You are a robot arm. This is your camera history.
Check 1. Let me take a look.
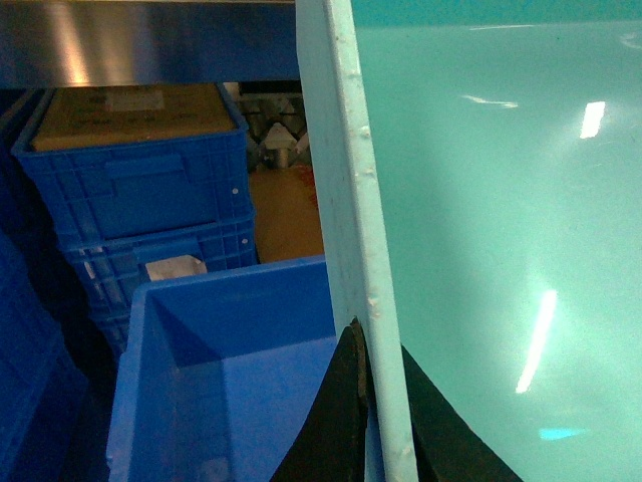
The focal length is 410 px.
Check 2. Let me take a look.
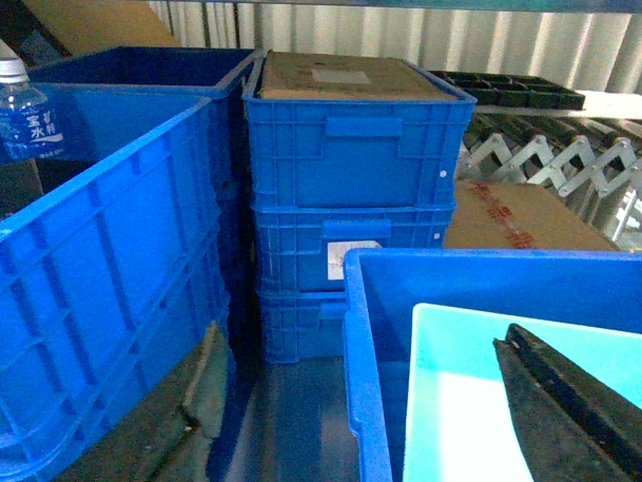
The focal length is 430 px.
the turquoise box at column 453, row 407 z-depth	0.509 meters
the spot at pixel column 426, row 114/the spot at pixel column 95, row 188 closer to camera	the spot at pixel column 95, row 188
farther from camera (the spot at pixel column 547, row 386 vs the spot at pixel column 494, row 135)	the spot at pixel column 494, row 135
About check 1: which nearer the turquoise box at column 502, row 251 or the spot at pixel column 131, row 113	the turquoise box at column 502, row 251
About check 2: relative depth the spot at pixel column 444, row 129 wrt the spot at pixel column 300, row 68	-0.174 meters
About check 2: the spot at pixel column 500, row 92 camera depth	1.201 meters
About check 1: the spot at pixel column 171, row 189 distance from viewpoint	0.651 meters
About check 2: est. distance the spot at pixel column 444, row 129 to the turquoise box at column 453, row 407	0.376 meters
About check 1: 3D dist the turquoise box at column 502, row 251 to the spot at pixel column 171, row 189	0.589 meters
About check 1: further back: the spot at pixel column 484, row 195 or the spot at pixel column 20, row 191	the spot at pixel column 20, row 191
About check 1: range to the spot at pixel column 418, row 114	0.174 meters
